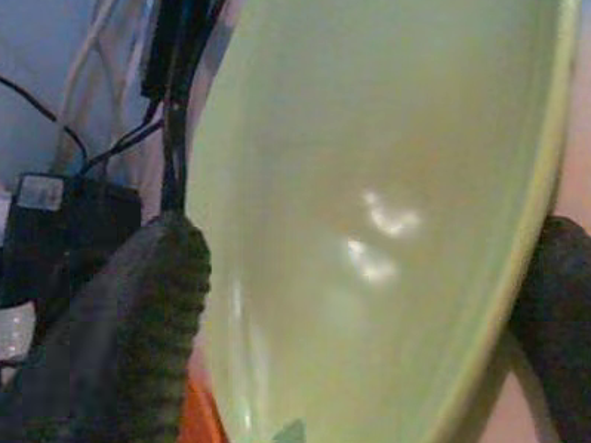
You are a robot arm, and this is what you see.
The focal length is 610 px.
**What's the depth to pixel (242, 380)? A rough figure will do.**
20 cm

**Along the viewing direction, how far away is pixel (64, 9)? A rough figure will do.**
46 cm

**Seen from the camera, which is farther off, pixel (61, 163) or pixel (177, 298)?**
pixel (61, 163)

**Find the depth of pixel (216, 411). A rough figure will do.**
24 cm

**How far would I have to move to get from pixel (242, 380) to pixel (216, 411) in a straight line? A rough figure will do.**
5 cm

